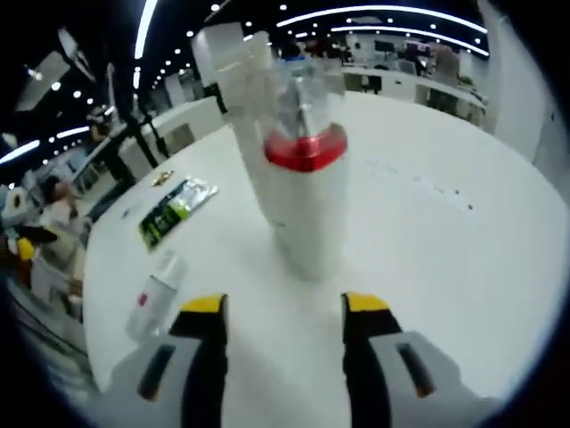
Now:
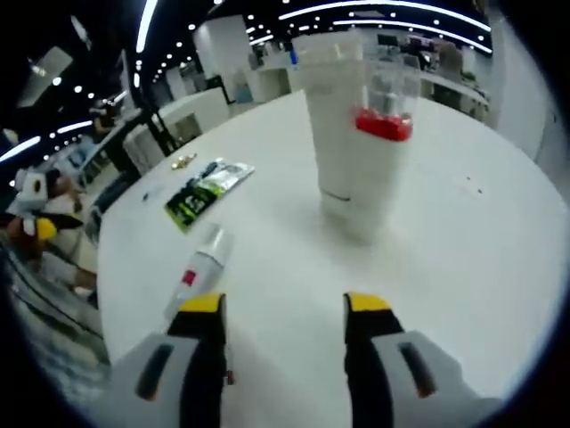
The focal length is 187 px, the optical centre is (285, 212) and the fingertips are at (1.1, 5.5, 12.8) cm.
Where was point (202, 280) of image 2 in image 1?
[152, 302]
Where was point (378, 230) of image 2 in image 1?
[325, 259]
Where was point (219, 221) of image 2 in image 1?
[176, 247]
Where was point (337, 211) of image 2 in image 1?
[283, 237]
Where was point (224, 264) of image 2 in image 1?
[177, 286]
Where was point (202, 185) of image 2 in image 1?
[170, 205]
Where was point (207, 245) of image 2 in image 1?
[161, 271]
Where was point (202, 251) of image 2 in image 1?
[155, 276]
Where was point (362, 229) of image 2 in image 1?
[303, 261]
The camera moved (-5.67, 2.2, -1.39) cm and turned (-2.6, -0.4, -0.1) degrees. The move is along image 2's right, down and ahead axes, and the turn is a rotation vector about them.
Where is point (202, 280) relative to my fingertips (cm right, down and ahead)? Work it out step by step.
Match in image 1: (152, 302)
Lens distortion: too large to triangulate
Depth by eye: about 16.2 cm
Right of the camera: about -8.1 cm
Down from the camera: about 6.6 cm
Offset = (right, down, depth) - fingertips = (-8.1, 6.6, 16.2) - (1.1, 5.5, 12.8) = (-9.2, 1.1, 3.4) cm
Is that point where the fingertips would close? no
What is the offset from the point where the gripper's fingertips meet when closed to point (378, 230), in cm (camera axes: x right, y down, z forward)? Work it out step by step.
Match in image 1: (325, 259)
Lens distortion: too large to triangulate
Depth by eye: about 16.5 cm
Right of the camera: about 9.0 cm
Down from the camera: about 1.7 cm
Offset = (right, down, depth) - fingertips = (9.0, 1.7, 16.5) - (1.1, 5.5, 12.8) = (7.9, -3.8, 3.7) cm
Is that point where the fingertips would close? no
